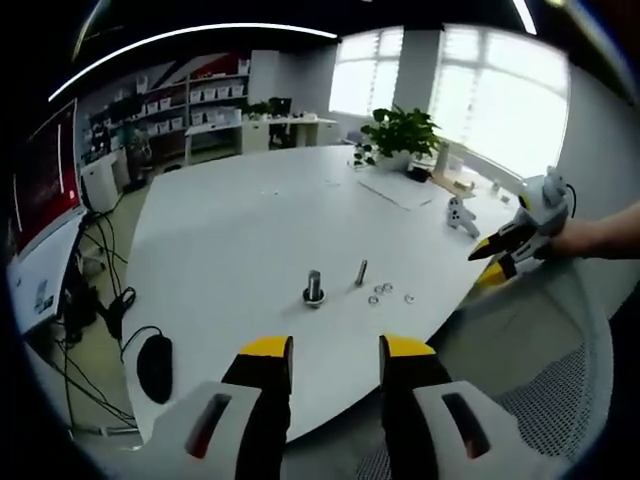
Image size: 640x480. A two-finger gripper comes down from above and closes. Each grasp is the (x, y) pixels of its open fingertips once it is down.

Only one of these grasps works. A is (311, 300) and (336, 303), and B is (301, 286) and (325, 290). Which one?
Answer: B

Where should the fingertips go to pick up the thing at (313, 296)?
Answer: [[301, 287], [325, 289]]

